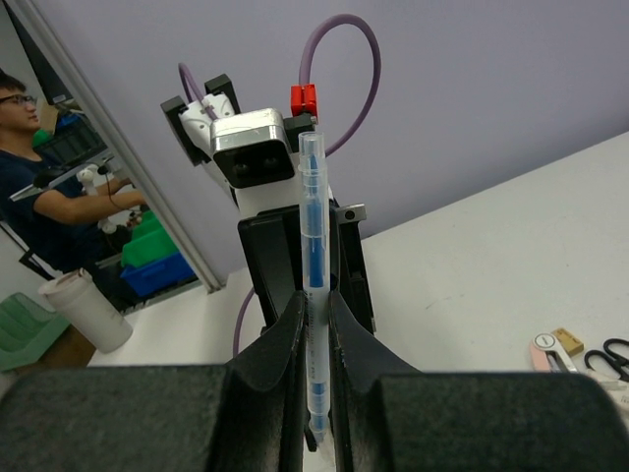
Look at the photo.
Give an estimate of the distance between the surface at <538, 143> and the surface at <553, 20>. In centimetres, please. Just the number.
=> 23.1
the surface at <600, 282> vs the surface at <292, 63>, which is further away
=> surface at <292, 63>
Tell me the distance between the camera and the surface at <508, 359>. In centimetres, please. Just the number.
=> 47.5
Depth of the surface at <538, 143> from the viewer? In centimetres, please. Just the number.
=> 81.8
Please tell me whether the surface at <137, 281> or the surface at <553, 20> is farther from the camera.
=> surface at <137, 281>
I want to know how far the surface at <11, 321> is from the camera. In centimetres, please. Just the number.
=> 212.7
Could you tell me how far apart the surface at <11, 321> and the surface at <137, 281> really are? In centimetres, please. Just the number.
=> 161.8
